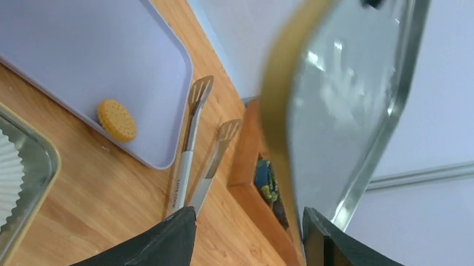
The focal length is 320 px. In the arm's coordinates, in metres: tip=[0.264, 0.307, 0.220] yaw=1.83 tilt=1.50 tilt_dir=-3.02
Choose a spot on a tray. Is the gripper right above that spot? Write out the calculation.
Tray: at (96, 50)
Where the gripper would land: (4, 263)
Gap right in the picture ≈ -0.005 m (as if seen from straight overhead; perspective puts the point's pixel right of the landing spot)
Gap up in the picture ≈ 0.226 m
Picture right, in the arm's axes = (cos(yaw), sin(yaw)) = (cos(1.83), sin(1.83)) = (-0.256, 0.967)
Picture up, in the arm's axes = (-sin(yaw), cos(yaw)) = (-0.967, -0.256)
Move = gap right × picture right + gap up × picture up = -0.005 × (-0.256, 0.967) + 0.226 × (-0.967, -0.256) = (-0.217, -0.063) m
New position = tip + move = (0.264, 0.307) + (-0.217, -0.063) = (0.047, 0.244) m
Distance to move = √((-0.217)² + (-0.063)²) = 0.226 m
Lined up (within 0.02 m)? 0.226 ≥ 0.02, so no
